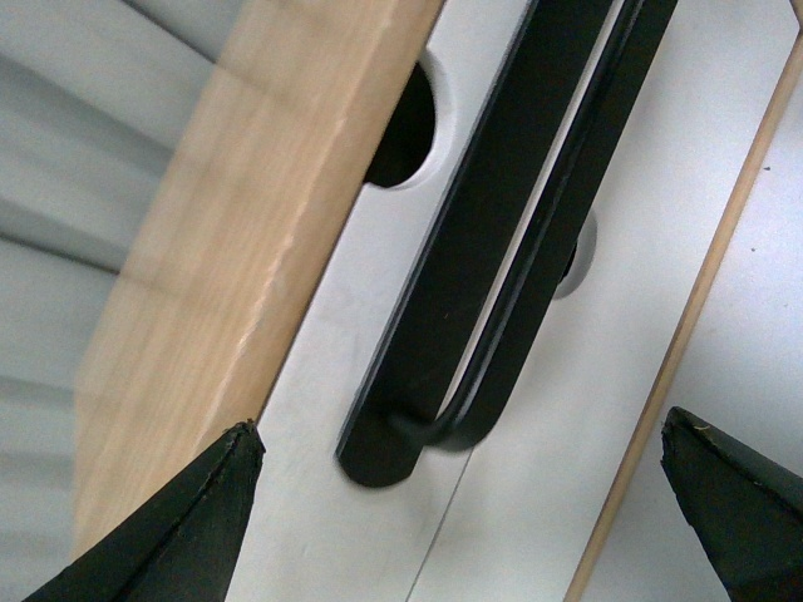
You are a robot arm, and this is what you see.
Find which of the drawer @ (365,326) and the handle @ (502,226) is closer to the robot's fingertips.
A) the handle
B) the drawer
B
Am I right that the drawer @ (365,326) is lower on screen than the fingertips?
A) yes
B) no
B
